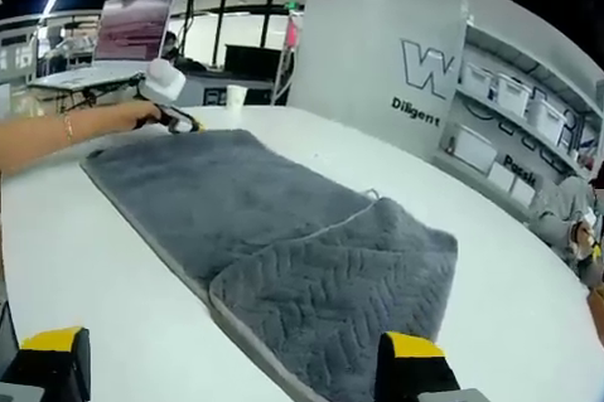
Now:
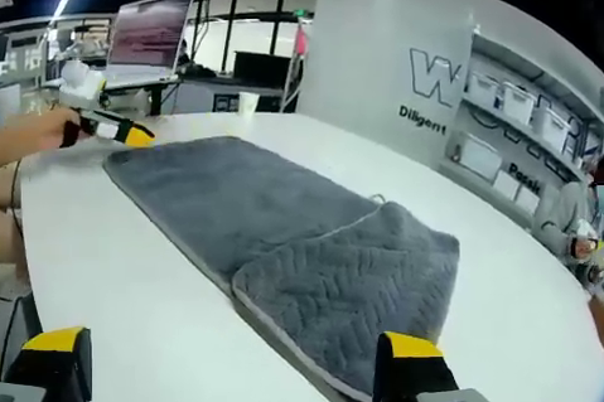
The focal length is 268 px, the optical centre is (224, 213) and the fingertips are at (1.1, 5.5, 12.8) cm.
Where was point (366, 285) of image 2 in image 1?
[355, 288]
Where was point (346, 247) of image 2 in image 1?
[334, 248]
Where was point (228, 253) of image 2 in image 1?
[207, 257]
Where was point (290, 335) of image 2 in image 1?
[270, 348]
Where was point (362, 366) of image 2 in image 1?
[348, 381]
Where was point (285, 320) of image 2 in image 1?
[266, 331]
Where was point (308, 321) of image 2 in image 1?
[290, 332]
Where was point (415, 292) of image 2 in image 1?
[409, 297]
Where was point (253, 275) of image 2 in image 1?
[231, 280]
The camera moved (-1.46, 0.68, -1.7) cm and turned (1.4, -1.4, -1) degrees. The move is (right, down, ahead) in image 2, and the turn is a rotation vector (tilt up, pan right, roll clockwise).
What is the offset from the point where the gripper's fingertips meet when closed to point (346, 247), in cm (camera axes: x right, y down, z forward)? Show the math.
Match in image 1: (334, 248)
Lens distortion: too large to triangulate
Estimated depth: about 28.7 cm
Right of the camera: about 14.1 cm
Down from the camera: about 3.9 cm
Offset = (right, down, depth) - fingertips = (14.1, 3.9, 28.7) - (1.1, 5.5, 12.8) = (13.0, -1.6, 15.9) cm
Between the fingers? no
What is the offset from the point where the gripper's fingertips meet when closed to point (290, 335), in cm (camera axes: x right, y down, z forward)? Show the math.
Match in image 1: (270, 348)
Lens distortion: large, but it mostly cancels out here
Corrected for the turn = (270, 348) rotated by (-1.4, 1.4, 1) degrees = (275, 358)
Parallax in y = 358 - 335 = 23 px
Pixels from centre = 358 - 213 = 145 px
Depth = (focal length * move down - pixels from centre * move ahead) / parallax = (268 * 0.68 - 145 * (-1.7)) / 23 = (182.24 - (-246.5)) / 23 = 428.74 / 23 = 18.6 cm
Right of the camera: about 5.0 cm
Down from the camera: about 9.4 cm
Offset = (right, down, depth) - fingertips = (5.0, 9.4, 18.6) - (1.1, 5.5, 12.8) = (3.9, 3.9, 5.8) cm
Between the fingers? no
